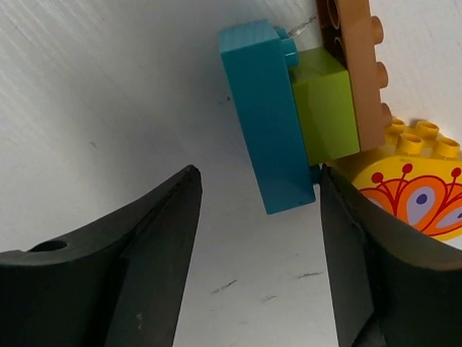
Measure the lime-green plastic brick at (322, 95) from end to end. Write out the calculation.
True size ≈ 4.2 cm
Endpoints: (313, 49), (336, 158)
Apparent size = sqrt((336 - 313)^2 + (158 - 49)^2) = 111 px
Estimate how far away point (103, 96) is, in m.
0.152
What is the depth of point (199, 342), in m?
0.217
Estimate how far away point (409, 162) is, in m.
0.148
